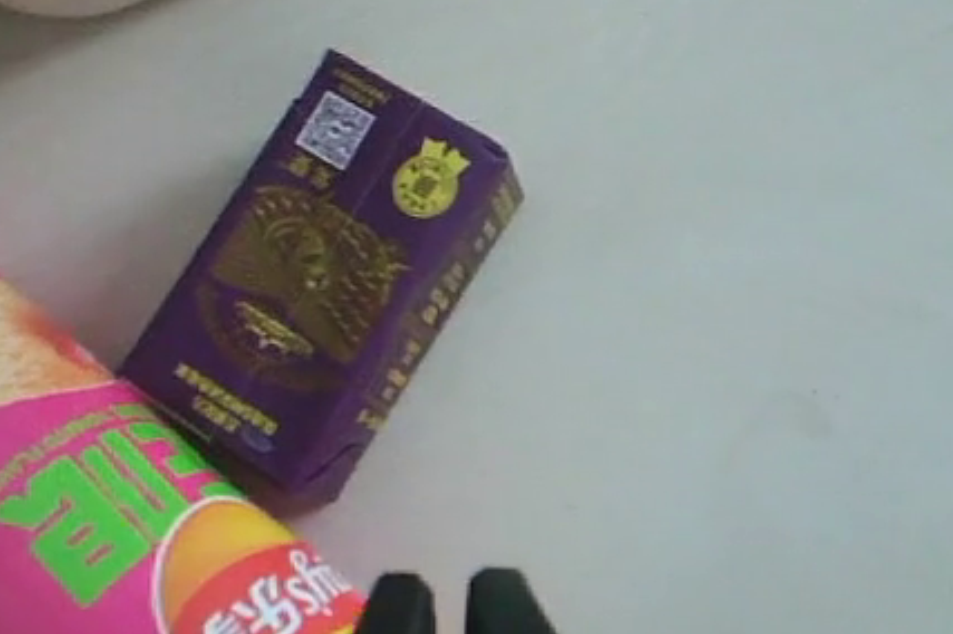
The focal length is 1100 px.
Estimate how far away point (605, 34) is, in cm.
26.8
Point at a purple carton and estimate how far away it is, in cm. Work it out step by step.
Location: (329, 269)
Endpoints: (214, 453), (440, 109)
Span in pixels = √((440 - 214)² + (453 - 109)²) = 412 px
True span ≈ 8.6 cm
Distance = focal length × true span / span in pixels = 1100 × 8.6 / 412 = 23.0 cm
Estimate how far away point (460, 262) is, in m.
0.240
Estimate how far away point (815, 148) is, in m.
0.253
